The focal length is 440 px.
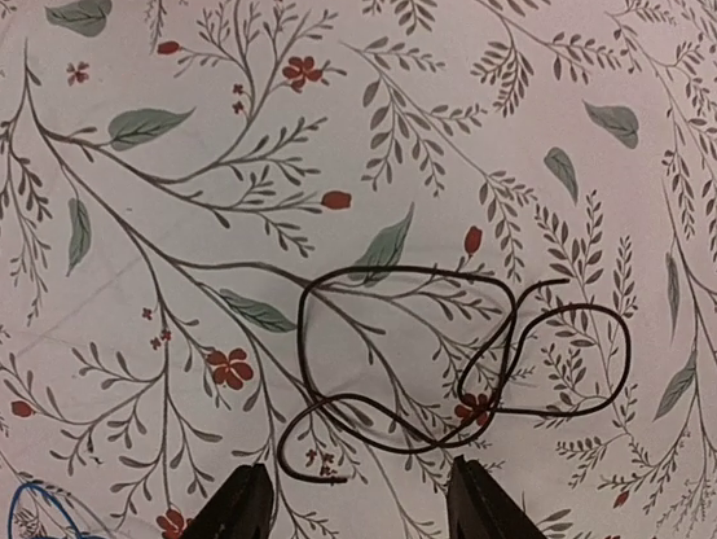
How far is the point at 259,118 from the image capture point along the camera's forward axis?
0.142m

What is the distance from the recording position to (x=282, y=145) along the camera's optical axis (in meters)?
0.144

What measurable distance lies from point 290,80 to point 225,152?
3.4cm

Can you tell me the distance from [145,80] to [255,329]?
0.098m

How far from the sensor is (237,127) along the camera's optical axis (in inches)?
5.57

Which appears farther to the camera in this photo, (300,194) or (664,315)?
(664,315)

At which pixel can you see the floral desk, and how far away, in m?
(660, 27), 0.162 m

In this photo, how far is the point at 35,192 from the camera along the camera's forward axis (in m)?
0.133

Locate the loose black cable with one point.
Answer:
[453, 351]

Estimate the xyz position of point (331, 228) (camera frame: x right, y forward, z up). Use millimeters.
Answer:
(-9, 148, 14)

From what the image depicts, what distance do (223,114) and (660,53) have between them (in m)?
0.202

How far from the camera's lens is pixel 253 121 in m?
0.142

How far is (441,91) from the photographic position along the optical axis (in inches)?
5.89

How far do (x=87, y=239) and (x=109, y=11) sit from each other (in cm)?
9.0

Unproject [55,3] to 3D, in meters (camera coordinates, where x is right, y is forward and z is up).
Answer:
(-0.125, 0.128, 0.108)

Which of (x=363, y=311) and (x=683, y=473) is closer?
(x=363, y=311)

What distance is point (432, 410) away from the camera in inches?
6.13

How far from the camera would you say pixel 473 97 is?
0.151 m
